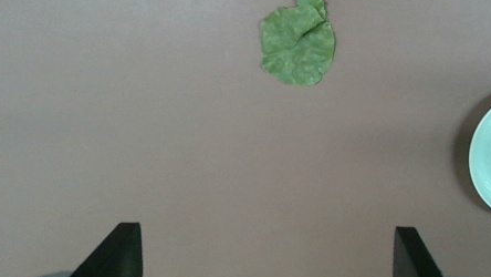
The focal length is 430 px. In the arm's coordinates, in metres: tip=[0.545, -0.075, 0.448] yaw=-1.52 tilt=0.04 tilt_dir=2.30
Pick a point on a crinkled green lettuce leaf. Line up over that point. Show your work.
Crinkled green lettuce leaf: pixel (298, 39)
Spot straight below the gripper: (299, 92)
Offset right in the image ≈ 0.000 m
Offset up in the image ≈ 0.077 m
Image right, in the arm's axes = (cos(yaw), sin(yaw)) = (cos(-1.52), sin(-1.52)) = (0.051, -0.999)
Image up, in the arm's axes = (-sin(yaw), cos(yaw)) = (0.999, 0.051)
Move = offset right × image right + offset up × image up = 0.000 × (0.051, -0.999) + 0.077 × (0.999, 0.051) = (0.077, 0.004) m
New position = tip + move = (0.545, -0.075) + (0.077, 0.004) = (0.622, -0.071) m
Distance to move = √(0.077² + 0.004²) = 0.077 m
Lined up before the move (within 0.02 m)? 0.077 ≥ 0.02, so no
